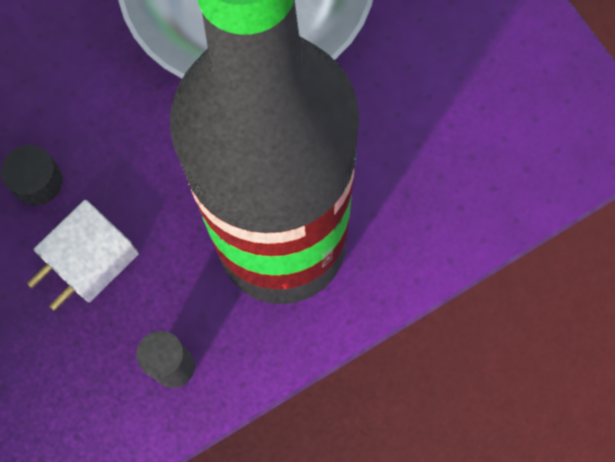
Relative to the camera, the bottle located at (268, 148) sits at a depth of 33.8 cm.
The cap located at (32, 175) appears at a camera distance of 54.3 cm.
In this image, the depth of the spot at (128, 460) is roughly 51.9 cm.
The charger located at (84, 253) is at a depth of 52.5 cm.
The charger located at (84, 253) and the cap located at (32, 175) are 6.0 cm apart.
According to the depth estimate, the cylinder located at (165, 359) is 48.4 cm from the camera.
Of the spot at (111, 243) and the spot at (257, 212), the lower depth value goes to the spot at (257, 212).
